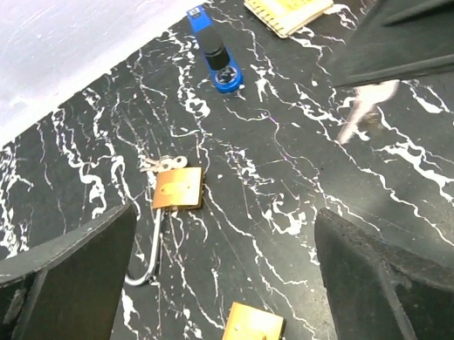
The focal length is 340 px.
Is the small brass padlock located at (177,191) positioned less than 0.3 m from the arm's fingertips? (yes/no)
yes
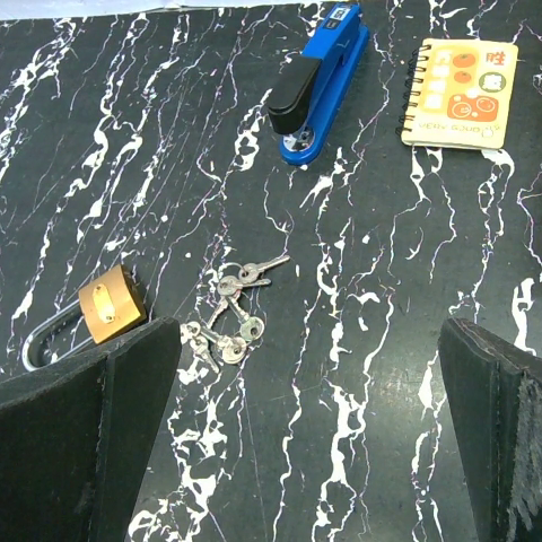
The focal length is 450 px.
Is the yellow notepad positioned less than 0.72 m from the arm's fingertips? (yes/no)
yes
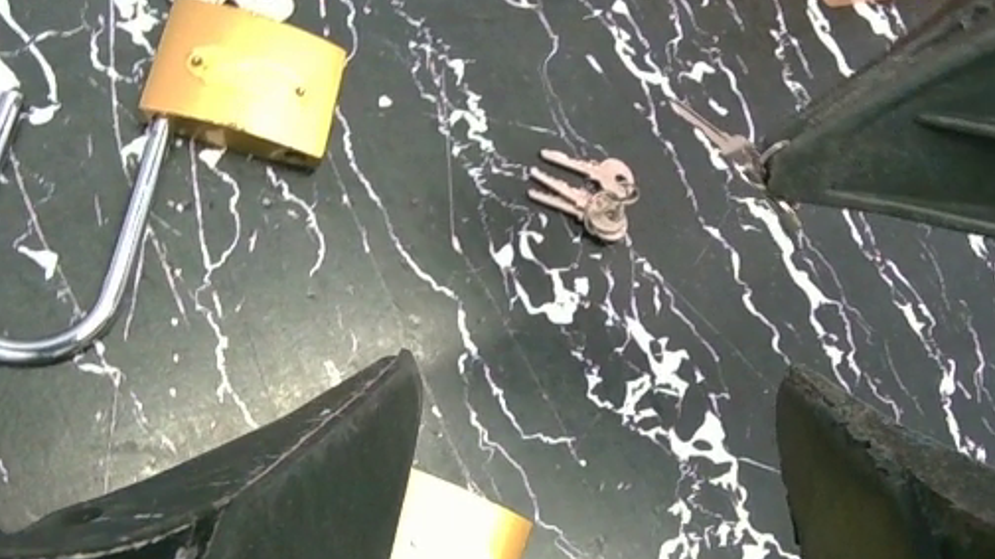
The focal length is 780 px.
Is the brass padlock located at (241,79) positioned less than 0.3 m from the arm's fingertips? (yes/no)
yes
